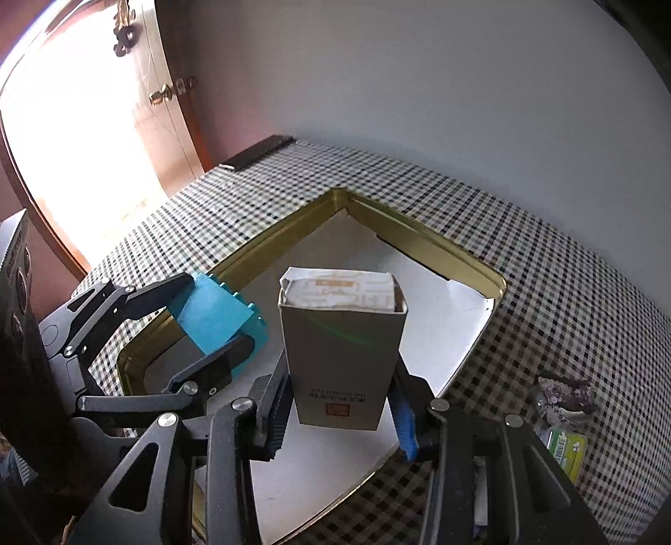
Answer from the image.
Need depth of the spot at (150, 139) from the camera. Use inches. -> 31.4 in.
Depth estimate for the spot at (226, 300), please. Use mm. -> 143 mm.
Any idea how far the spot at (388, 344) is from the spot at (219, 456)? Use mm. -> 61 mm.
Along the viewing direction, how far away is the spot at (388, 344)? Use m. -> 0.081 m.
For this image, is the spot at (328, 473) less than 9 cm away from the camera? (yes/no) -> No.
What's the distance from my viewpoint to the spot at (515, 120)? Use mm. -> 233 mm.
